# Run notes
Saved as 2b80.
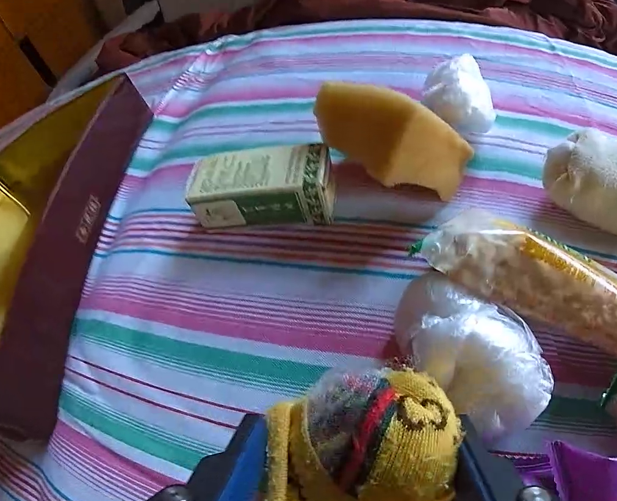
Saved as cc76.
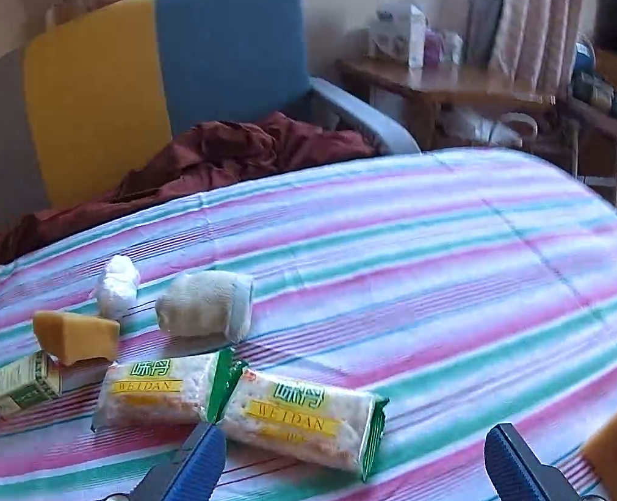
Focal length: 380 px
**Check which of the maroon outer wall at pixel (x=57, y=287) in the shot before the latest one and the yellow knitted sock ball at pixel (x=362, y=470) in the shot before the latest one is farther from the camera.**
maroon outer wall

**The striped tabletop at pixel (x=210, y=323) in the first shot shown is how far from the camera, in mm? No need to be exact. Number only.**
172

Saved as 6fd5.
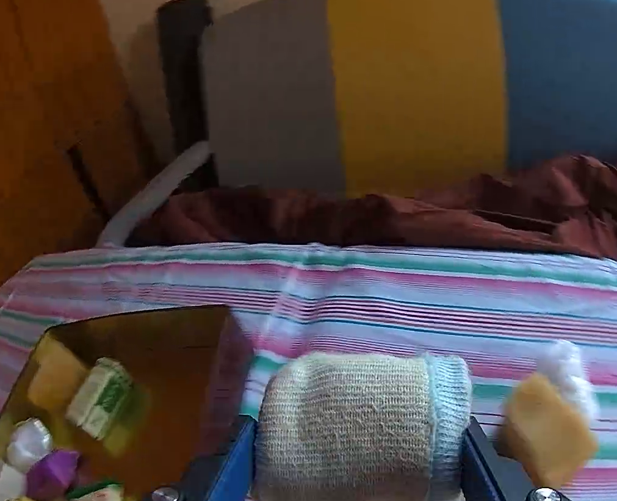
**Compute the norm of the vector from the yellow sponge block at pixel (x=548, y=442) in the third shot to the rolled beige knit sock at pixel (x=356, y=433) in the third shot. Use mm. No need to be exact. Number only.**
131

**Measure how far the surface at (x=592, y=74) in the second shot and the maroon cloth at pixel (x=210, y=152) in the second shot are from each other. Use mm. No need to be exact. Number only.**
1769

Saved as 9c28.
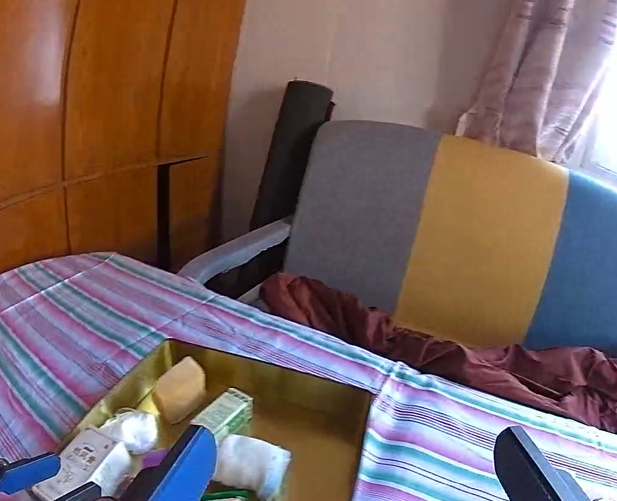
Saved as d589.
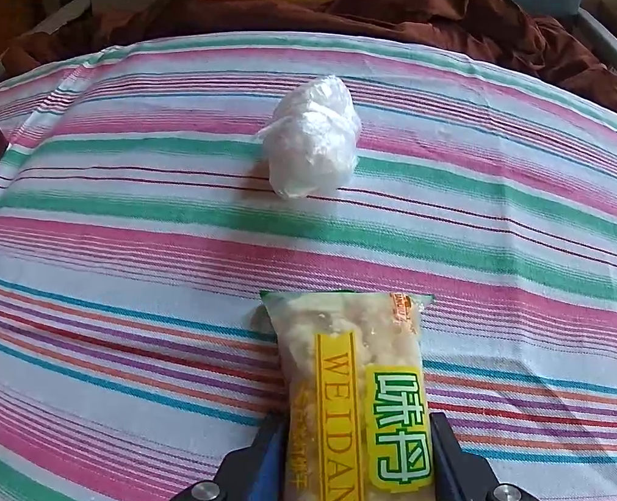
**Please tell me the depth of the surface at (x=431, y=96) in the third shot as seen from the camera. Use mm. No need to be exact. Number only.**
738

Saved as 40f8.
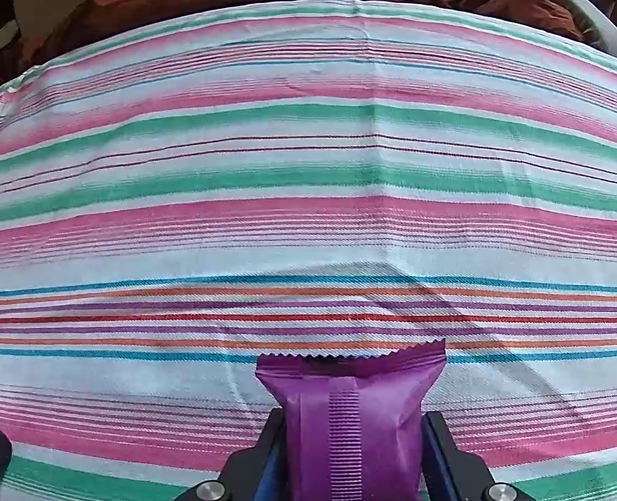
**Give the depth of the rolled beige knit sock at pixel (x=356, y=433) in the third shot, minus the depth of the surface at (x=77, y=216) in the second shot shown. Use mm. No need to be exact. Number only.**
-365

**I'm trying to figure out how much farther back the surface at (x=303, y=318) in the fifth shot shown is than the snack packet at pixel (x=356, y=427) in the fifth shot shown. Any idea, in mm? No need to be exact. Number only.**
24

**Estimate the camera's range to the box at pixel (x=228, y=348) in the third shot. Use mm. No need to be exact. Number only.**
259

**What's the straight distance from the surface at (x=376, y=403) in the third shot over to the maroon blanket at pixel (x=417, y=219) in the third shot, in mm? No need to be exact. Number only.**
314

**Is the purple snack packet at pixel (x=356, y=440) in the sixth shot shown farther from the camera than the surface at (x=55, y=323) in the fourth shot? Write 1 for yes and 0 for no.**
0

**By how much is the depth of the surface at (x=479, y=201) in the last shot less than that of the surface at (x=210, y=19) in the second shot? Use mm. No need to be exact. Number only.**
641

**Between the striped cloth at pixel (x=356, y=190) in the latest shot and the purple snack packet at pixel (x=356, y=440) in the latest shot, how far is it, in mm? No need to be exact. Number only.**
104

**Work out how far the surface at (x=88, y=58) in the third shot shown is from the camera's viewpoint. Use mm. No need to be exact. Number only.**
1050

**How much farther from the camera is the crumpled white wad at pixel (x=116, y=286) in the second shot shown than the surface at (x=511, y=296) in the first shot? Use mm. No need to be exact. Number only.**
182

